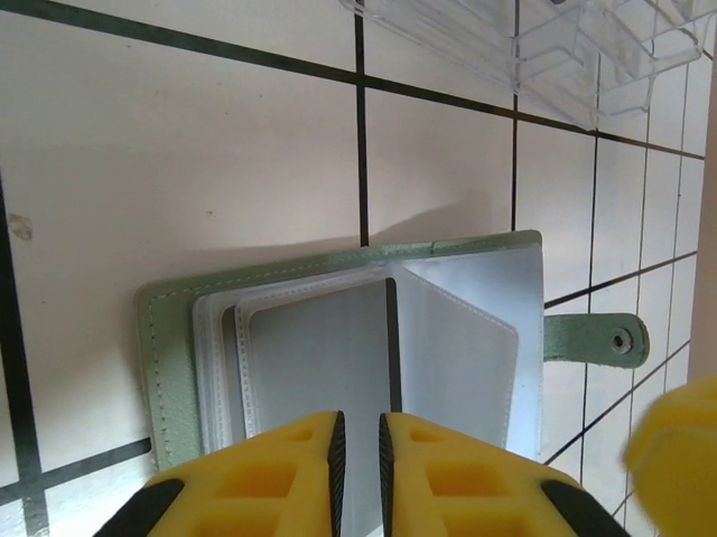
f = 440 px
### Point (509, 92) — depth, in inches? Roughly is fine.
Along the camera's viewing axis, point (509, 92) is 8 in out.

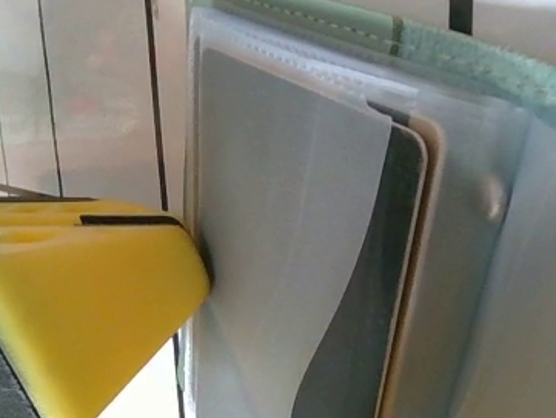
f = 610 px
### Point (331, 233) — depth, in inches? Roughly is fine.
Along the camera's viewing axis, point (331, 233) is 4 in out.

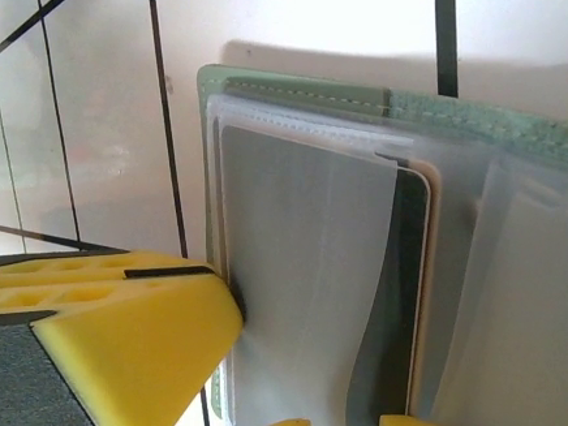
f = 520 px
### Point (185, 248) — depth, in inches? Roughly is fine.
Along the camera's viewing axis, point (185, 248) is 6 in out.

